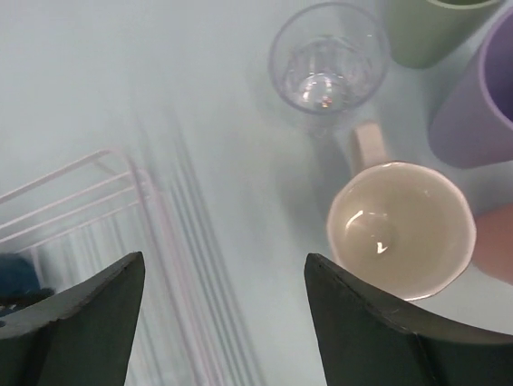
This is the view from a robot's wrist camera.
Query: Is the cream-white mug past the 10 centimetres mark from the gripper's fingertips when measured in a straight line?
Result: yes
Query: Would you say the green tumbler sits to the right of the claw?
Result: yes
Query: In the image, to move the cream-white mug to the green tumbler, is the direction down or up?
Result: up
